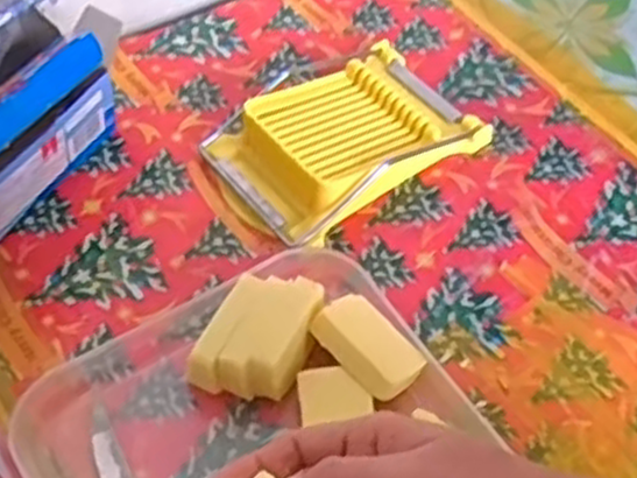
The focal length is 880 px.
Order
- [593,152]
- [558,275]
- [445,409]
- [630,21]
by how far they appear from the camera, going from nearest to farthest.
[445,409]
[558,275]
[593,152]
[630,21]

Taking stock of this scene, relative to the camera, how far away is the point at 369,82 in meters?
0.69

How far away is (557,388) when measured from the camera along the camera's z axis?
554 millimetres

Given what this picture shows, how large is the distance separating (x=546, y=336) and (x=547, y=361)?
20 mm

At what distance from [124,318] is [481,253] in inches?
9.73

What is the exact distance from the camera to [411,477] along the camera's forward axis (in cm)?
35.3

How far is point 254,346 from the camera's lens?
0.52 metres

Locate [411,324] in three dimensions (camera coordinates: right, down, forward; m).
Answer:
(0.061, 0.056, 0.580)

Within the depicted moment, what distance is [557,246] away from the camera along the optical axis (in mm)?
622

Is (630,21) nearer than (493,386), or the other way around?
(493,386)

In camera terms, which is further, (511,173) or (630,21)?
(630,21)

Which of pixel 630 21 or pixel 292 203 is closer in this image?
pixel 292 203

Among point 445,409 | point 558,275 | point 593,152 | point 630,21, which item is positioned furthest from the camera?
point 630,21

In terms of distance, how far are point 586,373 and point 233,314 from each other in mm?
228

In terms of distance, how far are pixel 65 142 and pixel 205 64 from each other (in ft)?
0.49

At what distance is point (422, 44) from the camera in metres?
0.74

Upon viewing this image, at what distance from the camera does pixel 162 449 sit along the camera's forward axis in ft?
1.73

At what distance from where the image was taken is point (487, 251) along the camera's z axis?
0.62 meters

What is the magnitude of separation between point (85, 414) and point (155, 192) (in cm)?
17.6

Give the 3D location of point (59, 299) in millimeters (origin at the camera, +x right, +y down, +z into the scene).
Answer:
(-171, 40, 587)

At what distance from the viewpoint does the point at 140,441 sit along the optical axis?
530mm

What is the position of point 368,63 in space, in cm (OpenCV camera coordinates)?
(4.0, -14.1, 70.8)

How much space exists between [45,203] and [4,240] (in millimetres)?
42
